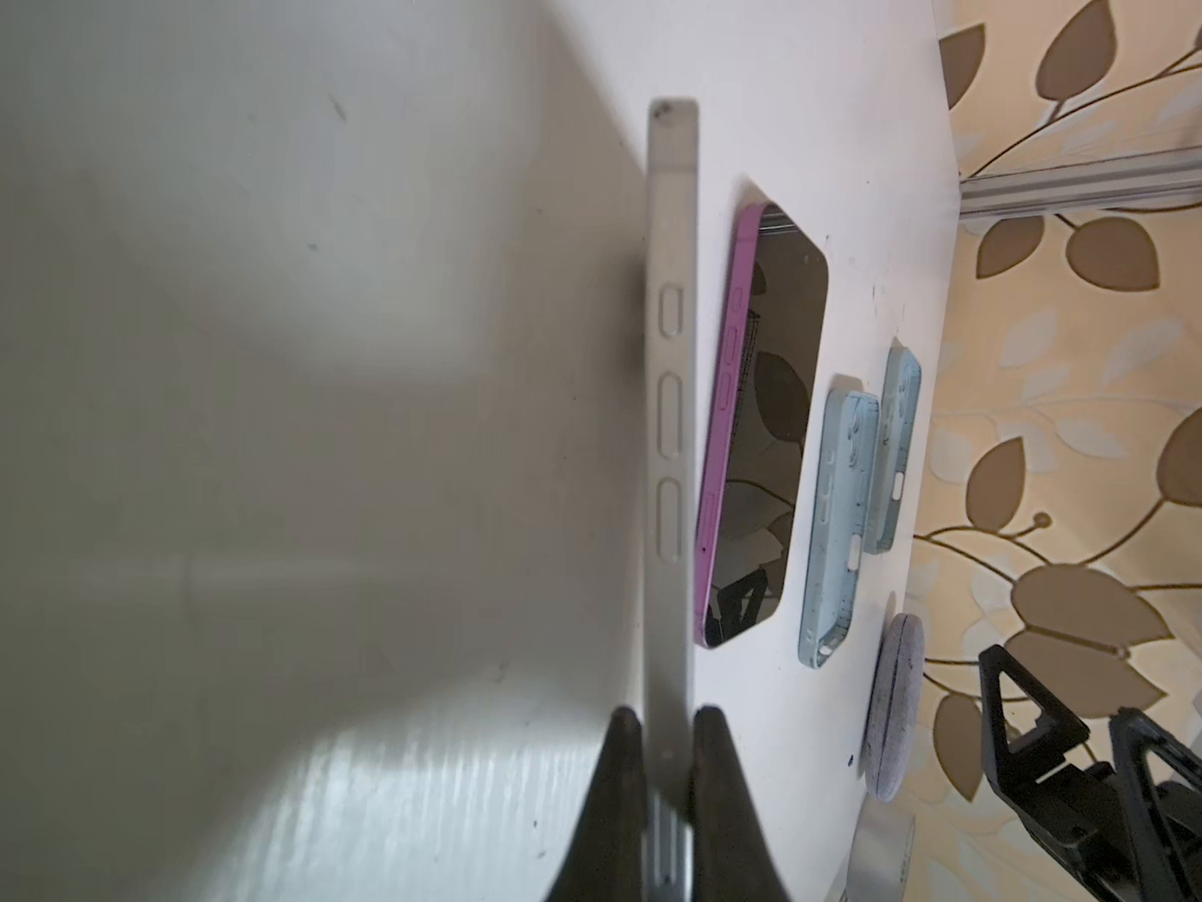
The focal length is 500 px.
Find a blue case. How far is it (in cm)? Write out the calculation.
Position in the image: (903, 367)
Edges: (874, 553), (907, 349)
Apparent size = √((907 − 874)² + (553 − 349)²) = 207 px
True size ≈ 15.4 cm
Depth = focal length × true size / apparent size = 500 × 15.4 / 207 = 37.2 cm
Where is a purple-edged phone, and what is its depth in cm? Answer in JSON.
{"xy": [747, 227], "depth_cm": 16.5}
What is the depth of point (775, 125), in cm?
18.7
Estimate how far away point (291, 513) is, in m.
0.075
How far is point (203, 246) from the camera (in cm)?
6.3
